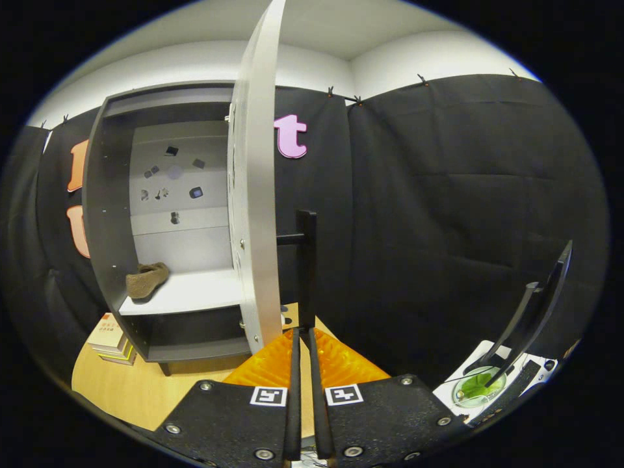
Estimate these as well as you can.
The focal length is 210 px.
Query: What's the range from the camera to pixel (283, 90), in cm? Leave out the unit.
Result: 71.9
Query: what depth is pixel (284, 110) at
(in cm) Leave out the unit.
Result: 74.0
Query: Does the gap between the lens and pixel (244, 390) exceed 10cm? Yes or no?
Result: no
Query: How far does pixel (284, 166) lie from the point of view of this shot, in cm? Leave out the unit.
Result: 76.9
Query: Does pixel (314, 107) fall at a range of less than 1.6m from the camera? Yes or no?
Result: yes
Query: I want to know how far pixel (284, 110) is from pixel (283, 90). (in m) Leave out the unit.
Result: 0.132
